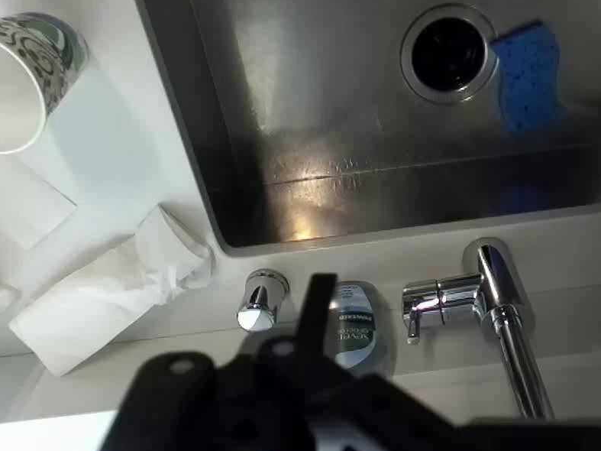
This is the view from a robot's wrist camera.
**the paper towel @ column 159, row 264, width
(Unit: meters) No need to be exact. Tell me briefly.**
0.07 meters

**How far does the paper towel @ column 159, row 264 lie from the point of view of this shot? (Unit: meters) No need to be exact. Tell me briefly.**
About 0.56 meters.

